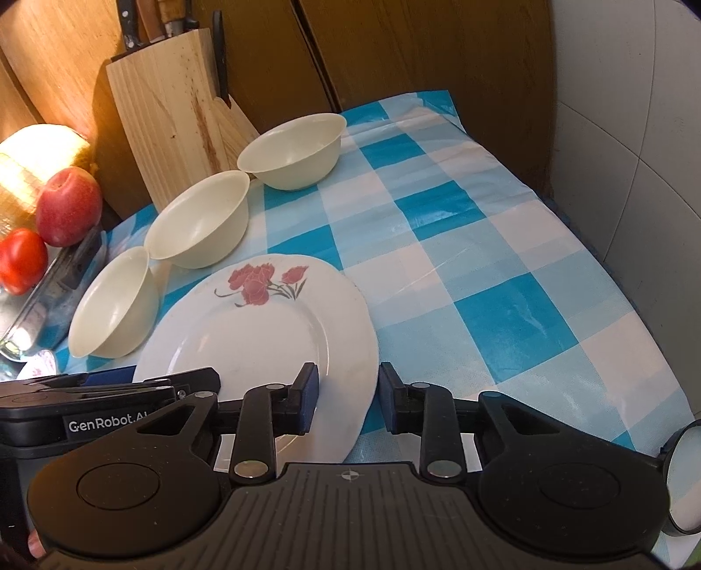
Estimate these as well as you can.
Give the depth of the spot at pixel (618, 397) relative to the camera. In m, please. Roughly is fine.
About 0.12 metres.
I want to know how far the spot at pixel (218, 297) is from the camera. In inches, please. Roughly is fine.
About 8 inches.
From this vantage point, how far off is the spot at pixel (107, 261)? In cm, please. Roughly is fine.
About 37 centimetres.
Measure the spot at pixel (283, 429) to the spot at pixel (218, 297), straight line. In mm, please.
About 142 millimetres.
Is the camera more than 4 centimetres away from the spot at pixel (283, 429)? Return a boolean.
True
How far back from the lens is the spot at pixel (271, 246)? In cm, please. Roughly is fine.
About 27 centimetres.
